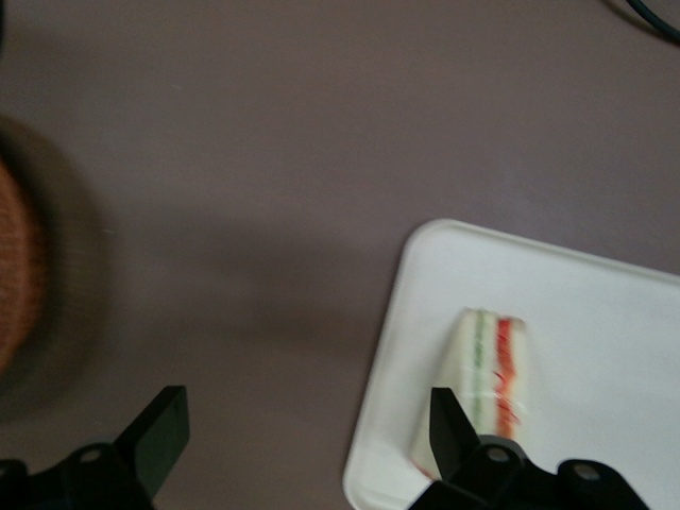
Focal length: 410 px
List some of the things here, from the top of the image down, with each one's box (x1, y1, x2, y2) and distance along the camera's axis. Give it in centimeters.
brown woven basket: [0, 162, 47, 373]; 31.5 cm
white plastic tray: [343, 220, 680, 510]; 33.5 cm
wrapped white sandwich: [411, 309, 526, 479]; 31.4 cm

